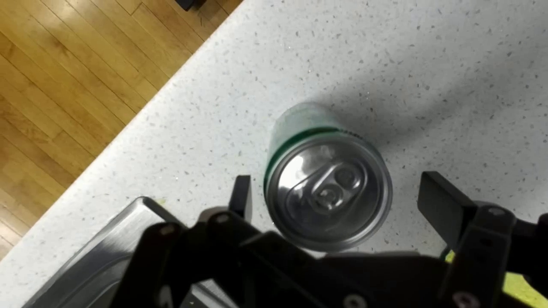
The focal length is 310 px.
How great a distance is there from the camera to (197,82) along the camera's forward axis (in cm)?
22.4

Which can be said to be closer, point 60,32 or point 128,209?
point 128,209

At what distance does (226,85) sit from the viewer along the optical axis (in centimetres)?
22.5

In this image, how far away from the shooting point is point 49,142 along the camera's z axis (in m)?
1.205

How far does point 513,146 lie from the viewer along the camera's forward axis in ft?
0.776

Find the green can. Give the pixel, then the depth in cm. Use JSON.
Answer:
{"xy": [327, 188], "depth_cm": 13.0}

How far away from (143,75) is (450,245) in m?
1.192

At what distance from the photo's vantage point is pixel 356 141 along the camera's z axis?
0.417ft

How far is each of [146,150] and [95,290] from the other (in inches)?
5.20

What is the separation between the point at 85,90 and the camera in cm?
115.5

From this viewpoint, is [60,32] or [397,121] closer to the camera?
[397,121]

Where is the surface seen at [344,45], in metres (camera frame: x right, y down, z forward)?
(0.047, -0.076, 0.219)

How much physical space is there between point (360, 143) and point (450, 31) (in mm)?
147

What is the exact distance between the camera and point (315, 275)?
0.263ft

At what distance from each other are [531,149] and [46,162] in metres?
1.470

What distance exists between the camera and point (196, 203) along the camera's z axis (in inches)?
9.82

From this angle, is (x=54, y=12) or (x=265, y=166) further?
(x=54, y=12)

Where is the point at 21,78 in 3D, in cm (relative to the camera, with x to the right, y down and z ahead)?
(-92.8, -27.8, 114.4)
